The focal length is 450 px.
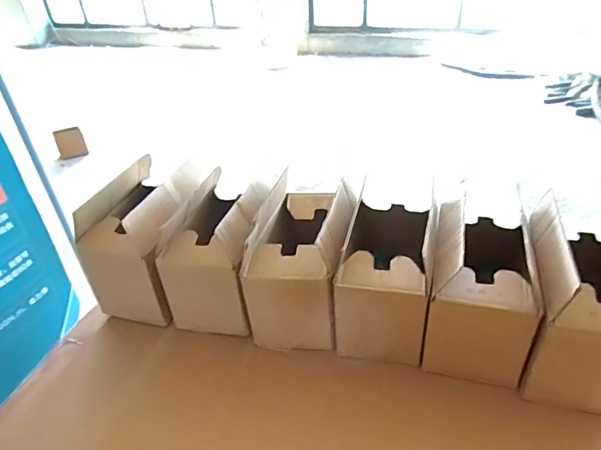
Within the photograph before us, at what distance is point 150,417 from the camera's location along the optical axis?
66.0 cm

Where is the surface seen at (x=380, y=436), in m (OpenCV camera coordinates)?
(0.121, 0.319, 0.676)

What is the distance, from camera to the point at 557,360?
0.579 meters

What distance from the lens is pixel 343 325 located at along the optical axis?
0.715 m

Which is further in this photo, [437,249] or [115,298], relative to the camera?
[115,298]

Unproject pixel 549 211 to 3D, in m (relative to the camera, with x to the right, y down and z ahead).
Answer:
(0.357, -0.020, 0.640)

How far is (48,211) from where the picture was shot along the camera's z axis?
38.60 inches

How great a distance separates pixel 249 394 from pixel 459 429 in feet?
1.033

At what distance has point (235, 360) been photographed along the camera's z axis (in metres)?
0.727

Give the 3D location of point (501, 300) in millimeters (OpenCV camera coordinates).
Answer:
(261, 97, 581)

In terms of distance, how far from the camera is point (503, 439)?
2.070 ft

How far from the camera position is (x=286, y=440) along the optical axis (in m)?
0.665

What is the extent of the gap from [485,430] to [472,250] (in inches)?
10.35

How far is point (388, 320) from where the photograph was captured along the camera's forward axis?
0.700 meters

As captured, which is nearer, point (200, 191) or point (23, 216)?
point (200, 191)

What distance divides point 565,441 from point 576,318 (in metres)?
0.177

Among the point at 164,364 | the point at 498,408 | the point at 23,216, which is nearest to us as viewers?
the point at 498,408

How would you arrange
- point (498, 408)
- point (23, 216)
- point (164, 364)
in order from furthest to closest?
1. point (23, 216)
2. point (164, 364)
3. point (498, 408)

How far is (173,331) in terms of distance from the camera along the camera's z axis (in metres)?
0.777

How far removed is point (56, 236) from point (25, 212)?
10.1 cm

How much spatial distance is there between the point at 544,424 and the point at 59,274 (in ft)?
3.303

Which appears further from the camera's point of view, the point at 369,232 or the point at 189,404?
the point at 369,232

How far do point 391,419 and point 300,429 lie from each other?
0.140 meters
